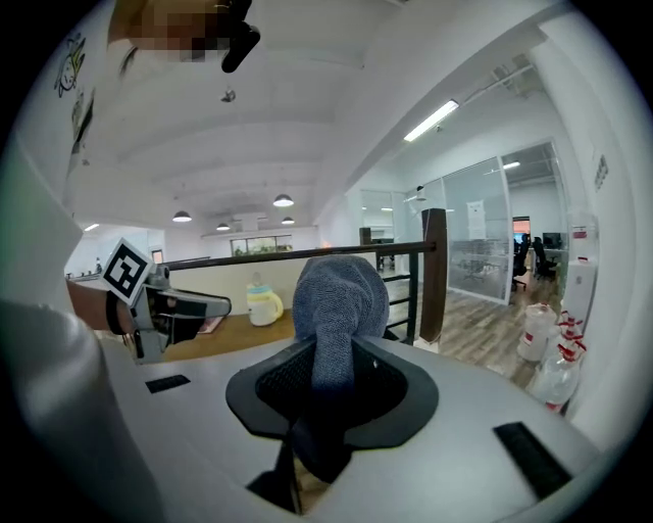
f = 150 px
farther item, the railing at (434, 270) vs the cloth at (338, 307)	The railing.
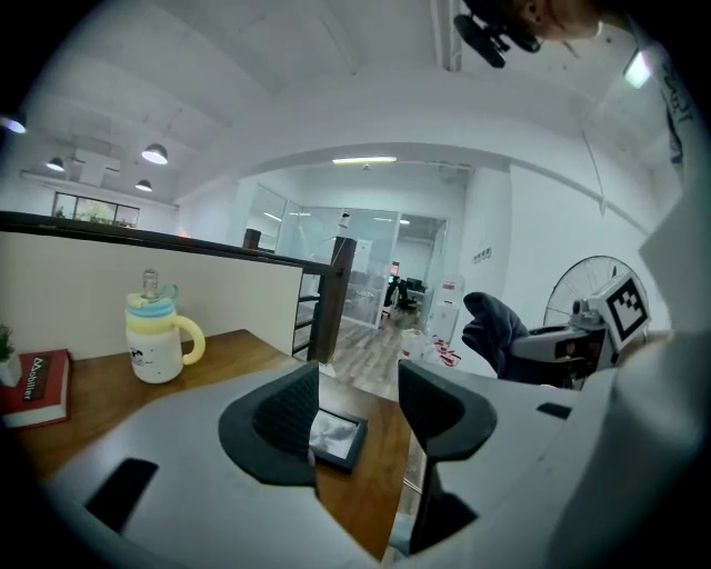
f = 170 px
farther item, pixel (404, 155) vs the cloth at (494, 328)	Pixel (404, 155).
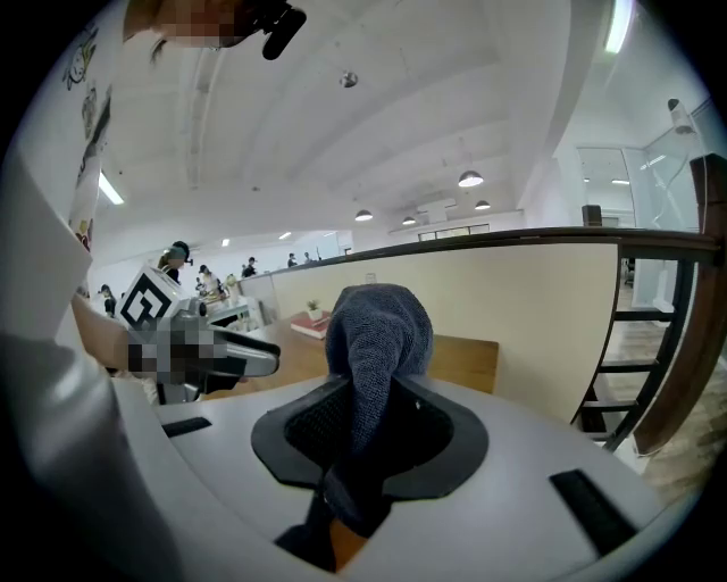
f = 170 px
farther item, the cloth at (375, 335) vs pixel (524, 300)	Pixel (524, 300).
